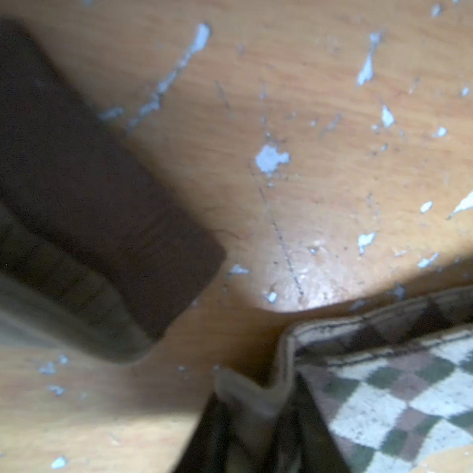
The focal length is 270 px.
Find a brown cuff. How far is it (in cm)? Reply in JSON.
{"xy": [3, 110], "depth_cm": 5.8}
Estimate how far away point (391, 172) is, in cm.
8.1
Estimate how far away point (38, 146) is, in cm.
6.1
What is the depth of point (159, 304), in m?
0.076
